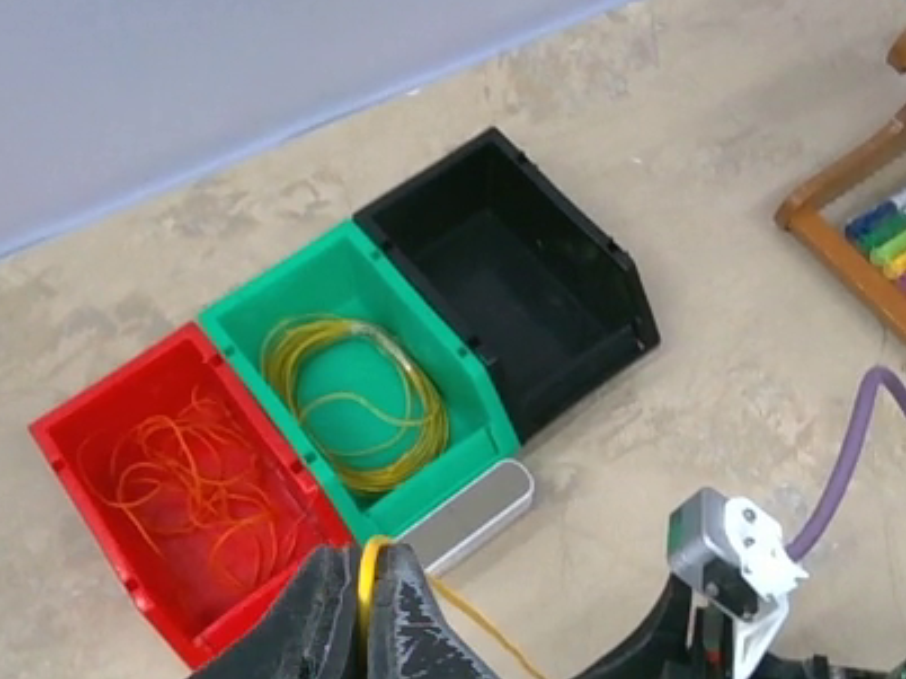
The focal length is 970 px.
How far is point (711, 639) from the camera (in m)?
0.421
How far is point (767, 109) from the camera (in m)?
0.760
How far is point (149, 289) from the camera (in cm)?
71.2
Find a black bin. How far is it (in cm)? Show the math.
Position in the image: (501, 253)
Opposite edges: (435, 163), (601, 382)
Span in pixels = √((601 − 435)² + (382 − 163)²) = 275 px
Actual span ≈ 18.4 cm
Distance = focal length × actual span / span in pixels = 970 × 18.4 / 275 = 64.9 cm
